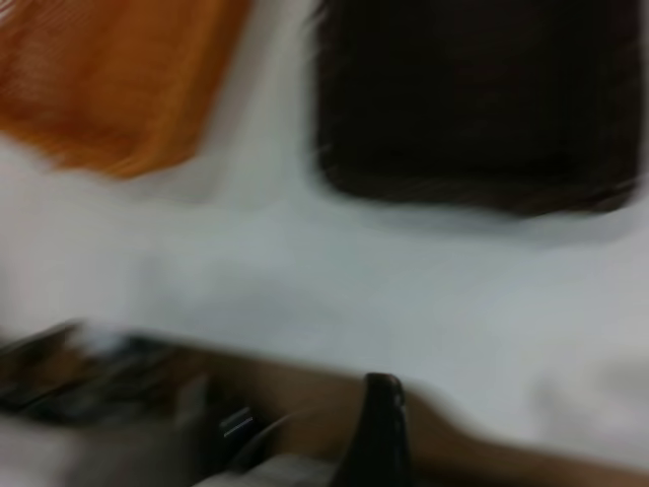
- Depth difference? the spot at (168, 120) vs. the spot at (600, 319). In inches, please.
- 3.2 inches
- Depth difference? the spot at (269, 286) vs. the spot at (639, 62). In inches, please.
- 3.8 inches
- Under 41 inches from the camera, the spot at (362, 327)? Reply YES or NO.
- YES
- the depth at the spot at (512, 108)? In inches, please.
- 17.5 inches
